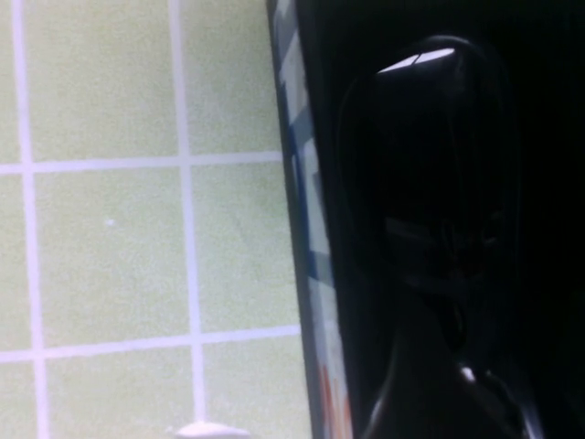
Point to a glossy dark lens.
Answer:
(430,175)

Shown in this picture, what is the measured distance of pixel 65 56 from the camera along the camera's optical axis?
153mm

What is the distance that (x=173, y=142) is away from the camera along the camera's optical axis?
0.155m

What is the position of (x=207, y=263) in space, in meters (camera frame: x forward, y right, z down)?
(0.156, -0.023, 0.009)

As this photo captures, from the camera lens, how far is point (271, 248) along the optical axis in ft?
0.519

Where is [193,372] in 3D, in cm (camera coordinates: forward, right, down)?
(15.8, -2.8, 4.0)

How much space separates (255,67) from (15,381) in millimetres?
109

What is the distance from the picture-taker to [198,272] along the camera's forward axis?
0.155 metres

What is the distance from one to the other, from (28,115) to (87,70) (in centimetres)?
2.0

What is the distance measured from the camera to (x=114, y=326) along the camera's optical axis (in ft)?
0.502

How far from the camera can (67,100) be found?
0.152 m

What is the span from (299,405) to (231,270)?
0.044m

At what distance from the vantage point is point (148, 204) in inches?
6.03

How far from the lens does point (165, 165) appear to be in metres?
0.154

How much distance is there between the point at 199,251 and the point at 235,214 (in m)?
0.014

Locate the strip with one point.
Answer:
(307, 229)
